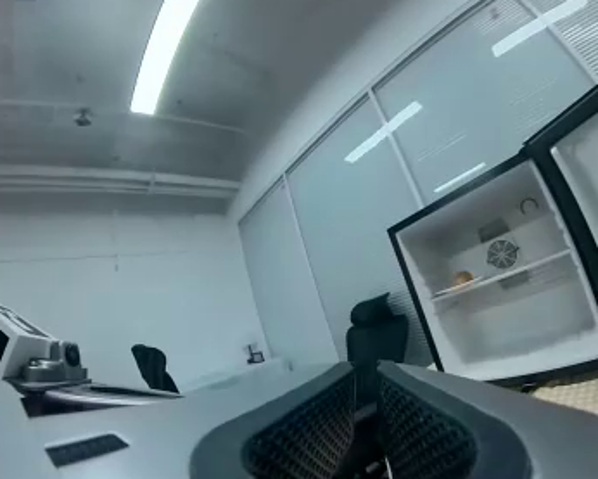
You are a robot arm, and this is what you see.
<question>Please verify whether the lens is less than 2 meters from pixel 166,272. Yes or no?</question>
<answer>No</answer>
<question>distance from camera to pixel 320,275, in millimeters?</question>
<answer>Estimated at 2079 millimeters.</answer>
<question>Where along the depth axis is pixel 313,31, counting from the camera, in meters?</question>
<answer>Pixel 313,31 sits about 2.100 meters away.</answer>
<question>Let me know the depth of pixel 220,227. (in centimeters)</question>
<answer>Maybe 328.1 centimeters.</answer>
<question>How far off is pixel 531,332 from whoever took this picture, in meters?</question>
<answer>0.512 meters or so.</answer>
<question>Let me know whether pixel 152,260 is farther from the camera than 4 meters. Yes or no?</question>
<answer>No</answer>
